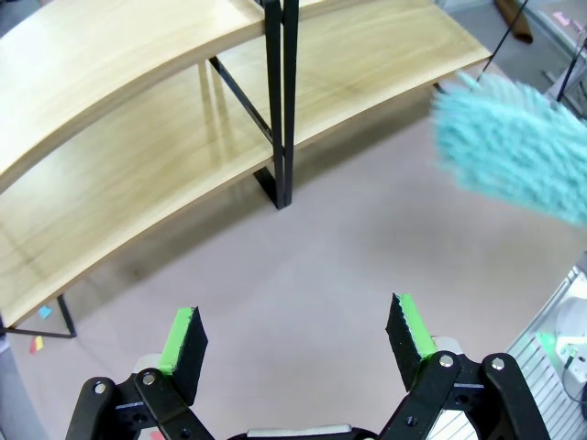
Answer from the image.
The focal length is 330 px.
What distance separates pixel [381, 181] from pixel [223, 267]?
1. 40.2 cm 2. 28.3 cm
2
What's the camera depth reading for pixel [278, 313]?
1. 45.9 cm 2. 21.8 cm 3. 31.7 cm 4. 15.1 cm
1
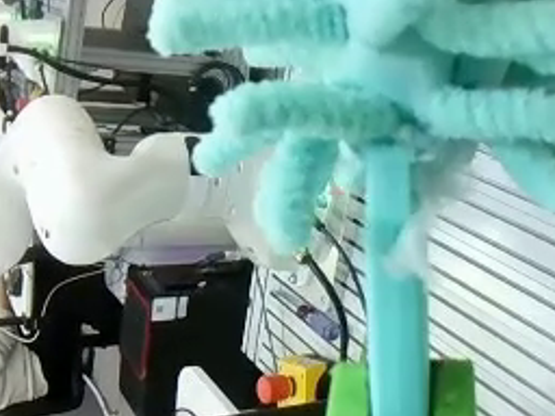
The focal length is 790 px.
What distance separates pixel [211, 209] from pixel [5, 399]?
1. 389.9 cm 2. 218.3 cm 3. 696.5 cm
2
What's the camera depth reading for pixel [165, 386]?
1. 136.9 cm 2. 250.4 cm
2
